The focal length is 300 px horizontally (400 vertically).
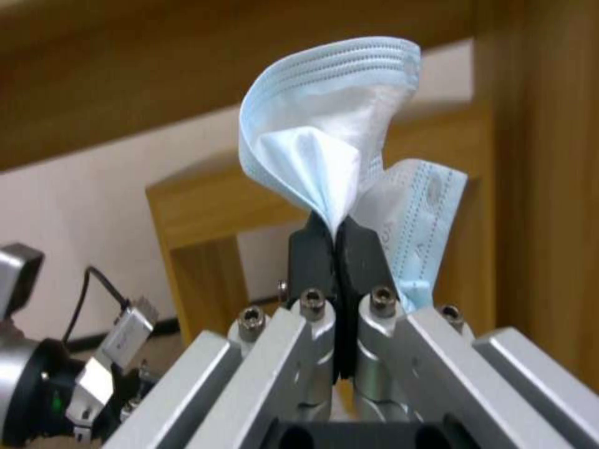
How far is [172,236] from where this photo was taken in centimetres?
48.1

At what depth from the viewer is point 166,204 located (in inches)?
18.77

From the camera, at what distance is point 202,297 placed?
1.800ft

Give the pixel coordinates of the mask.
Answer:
(324, 138)

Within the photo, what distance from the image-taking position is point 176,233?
48.2 cm
